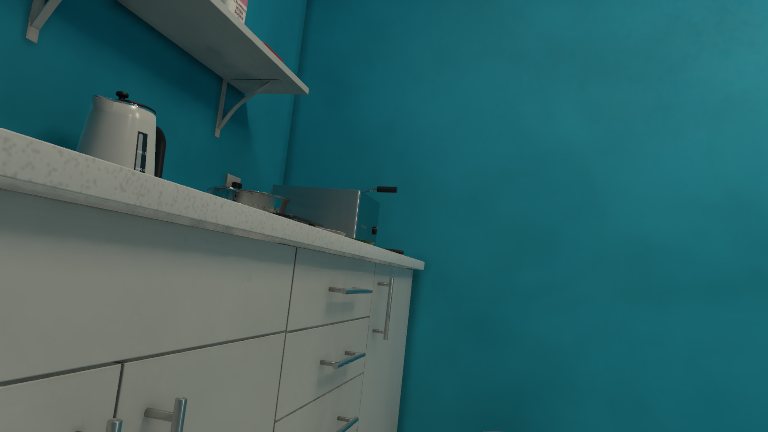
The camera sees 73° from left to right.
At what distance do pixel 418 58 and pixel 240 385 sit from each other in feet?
5.359

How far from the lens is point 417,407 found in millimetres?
1890

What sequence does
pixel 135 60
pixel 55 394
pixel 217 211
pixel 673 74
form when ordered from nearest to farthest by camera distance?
pixel 55 394 → pixel 217 211 → pixel 135 60 → pixel 673 74

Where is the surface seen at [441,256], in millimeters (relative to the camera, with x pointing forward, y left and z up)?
(1944, -215, -152)

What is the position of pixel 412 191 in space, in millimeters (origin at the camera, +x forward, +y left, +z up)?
(2005, -110, 94)

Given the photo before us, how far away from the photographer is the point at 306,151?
2.133m

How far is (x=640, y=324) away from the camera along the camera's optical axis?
1.754 m

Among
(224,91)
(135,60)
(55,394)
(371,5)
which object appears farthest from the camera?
(371,5)

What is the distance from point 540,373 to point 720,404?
1.826 ft

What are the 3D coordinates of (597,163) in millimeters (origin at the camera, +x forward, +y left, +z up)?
(1858, -763, 188)

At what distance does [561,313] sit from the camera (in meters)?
1.818

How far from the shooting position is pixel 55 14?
105.9cm

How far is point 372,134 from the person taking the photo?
207.5cm

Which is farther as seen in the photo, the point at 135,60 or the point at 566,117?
the point at 566,117

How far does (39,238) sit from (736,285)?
193.8cm

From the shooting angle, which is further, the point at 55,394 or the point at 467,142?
the point at 467,142

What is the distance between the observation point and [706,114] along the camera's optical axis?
5.889ft

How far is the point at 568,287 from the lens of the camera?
1.824m

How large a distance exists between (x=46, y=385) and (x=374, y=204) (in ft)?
4.844

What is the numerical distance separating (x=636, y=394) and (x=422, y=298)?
2.564ft

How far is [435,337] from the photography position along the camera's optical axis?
190.9cm

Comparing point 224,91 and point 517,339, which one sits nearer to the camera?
point 224,91

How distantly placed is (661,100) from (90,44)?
5.801 feet
